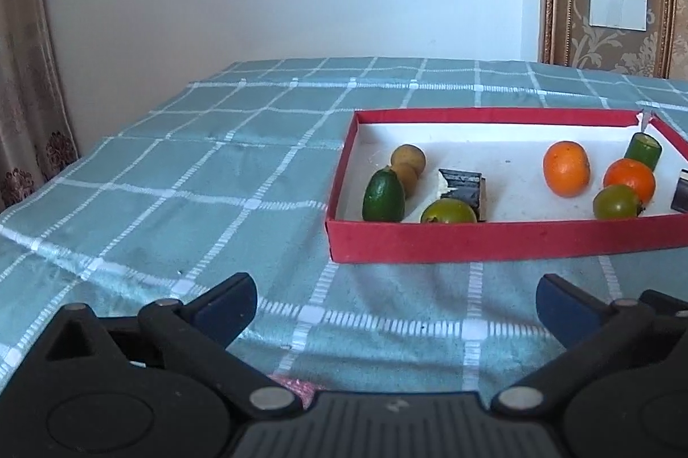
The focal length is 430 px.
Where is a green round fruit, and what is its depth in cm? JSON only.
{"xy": [448, 212], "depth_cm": 25.9}
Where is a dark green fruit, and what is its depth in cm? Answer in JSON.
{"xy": [384, 195], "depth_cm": 28.7}
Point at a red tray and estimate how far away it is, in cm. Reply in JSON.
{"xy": [522, 240], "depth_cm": 25.0}
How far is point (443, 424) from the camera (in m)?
0.055
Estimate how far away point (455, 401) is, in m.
0.060
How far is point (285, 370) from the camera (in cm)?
19.1
